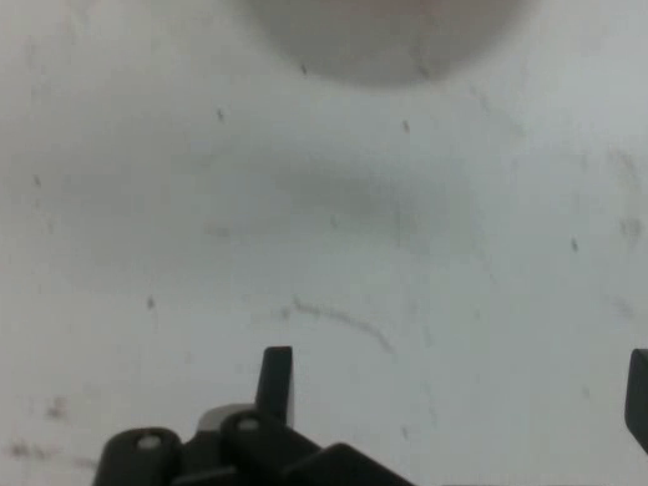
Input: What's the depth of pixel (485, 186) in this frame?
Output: 0.358 m
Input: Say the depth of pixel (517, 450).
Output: 0.339 m
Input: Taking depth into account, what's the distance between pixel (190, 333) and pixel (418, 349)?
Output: 0.106 m
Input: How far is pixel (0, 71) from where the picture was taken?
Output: 0.373 m
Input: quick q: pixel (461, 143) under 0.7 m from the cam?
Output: yes
